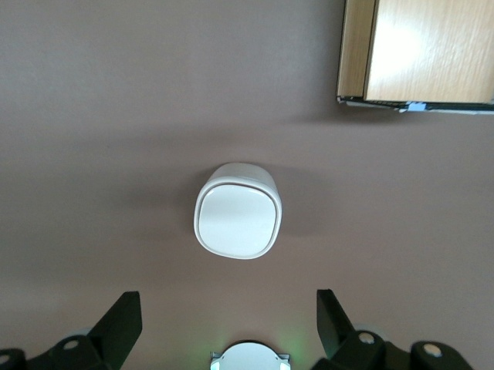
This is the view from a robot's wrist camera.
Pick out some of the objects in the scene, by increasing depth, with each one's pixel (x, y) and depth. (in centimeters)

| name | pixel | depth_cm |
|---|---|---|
| light wooden cabinet | [439, 54] | 36.1 |
| white plastic container | [238, 212] | 45.3 |

